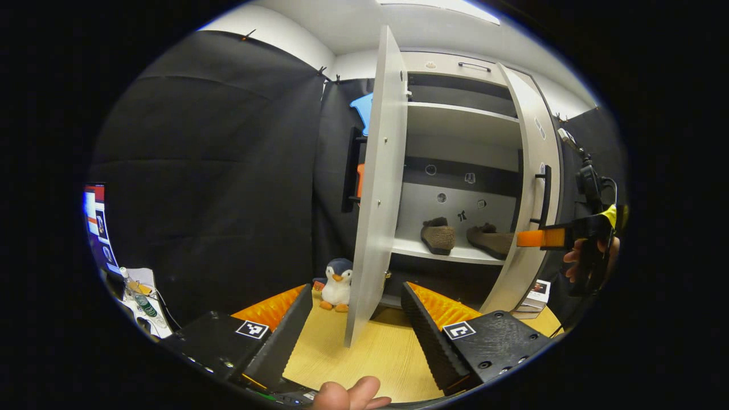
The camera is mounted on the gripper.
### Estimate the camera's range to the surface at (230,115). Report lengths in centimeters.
46.0 centimeters

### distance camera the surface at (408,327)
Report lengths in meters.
0.495 meters

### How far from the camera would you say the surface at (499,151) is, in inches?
23.0 inches

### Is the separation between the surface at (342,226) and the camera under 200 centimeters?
yes

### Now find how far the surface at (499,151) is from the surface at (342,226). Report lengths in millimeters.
919 millimeters

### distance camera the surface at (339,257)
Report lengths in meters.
1.075 meters

